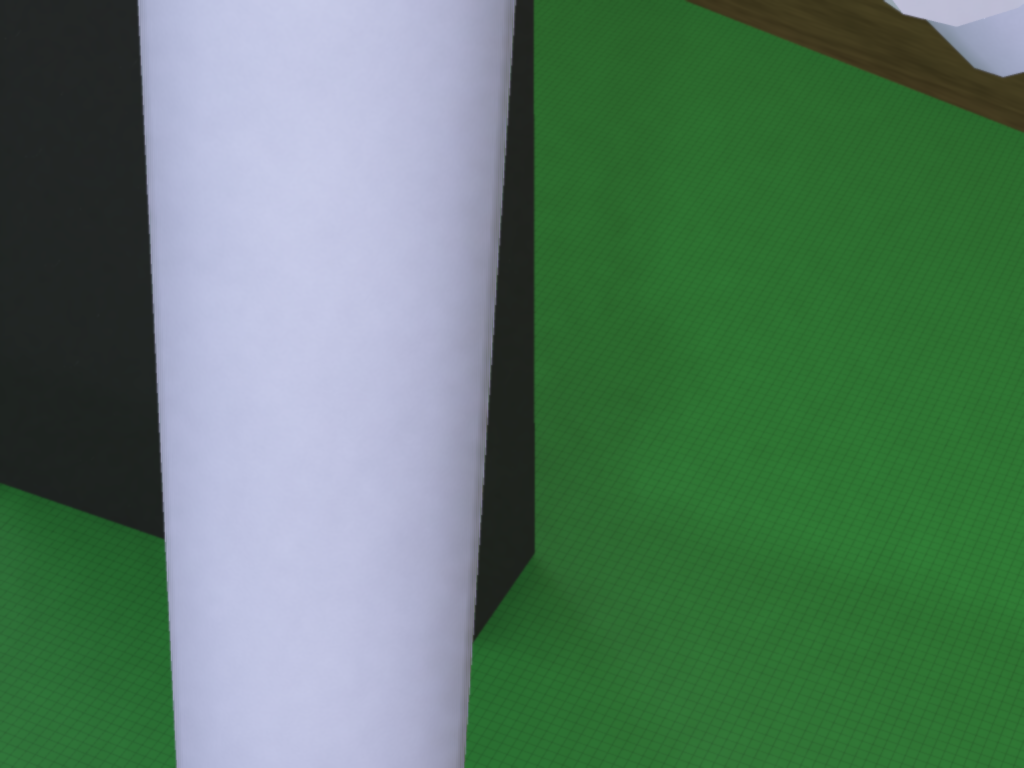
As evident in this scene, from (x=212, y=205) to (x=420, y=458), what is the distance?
63 mm

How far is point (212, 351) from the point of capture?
36.0 centimetres

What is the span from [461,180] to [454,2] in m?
0.034

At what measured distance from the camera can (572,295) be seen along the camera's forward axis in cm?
273.5

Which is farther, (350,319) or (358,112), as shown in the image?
(350,319)

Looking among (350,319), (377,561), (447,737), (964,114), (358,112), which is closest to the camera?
(358,112)

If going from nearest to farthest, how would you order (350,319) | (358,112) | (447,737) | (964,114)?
(358,112), (350,319), (447,737), (964,114)

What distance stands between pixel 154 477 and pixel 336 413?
1.981 m

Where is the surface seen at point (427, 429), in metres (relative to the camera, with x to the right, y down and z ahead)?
(-0.015, 0.008, 0.372)

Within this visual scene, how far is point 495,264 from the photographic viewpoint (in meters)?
0.378

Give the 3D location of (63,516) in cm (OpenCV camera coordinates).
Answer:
(-51.8, 15.3, 240.2)

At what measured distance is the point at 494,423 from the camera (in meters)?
2.112

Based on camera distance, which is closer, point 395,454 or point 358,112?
point 358,112

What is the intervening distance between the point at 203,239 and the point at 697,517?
81.48 inches

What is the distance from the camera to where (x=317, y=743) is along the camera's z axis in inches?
16.14

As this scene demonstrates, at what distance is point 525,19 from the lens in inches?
75.01

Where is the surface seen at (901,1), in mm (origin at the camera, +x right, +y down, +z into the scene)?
(88, -87, 472)

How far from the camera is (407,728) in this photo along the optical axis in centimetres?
41.6

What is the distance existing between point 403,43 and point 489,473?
182.0cm

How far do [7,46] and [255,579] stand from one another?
5.679 ft

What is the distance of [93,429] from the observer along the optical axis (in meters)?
2.306

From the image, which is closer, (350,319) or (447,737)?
(350,319)

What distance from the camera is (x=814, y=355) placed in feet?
8.627
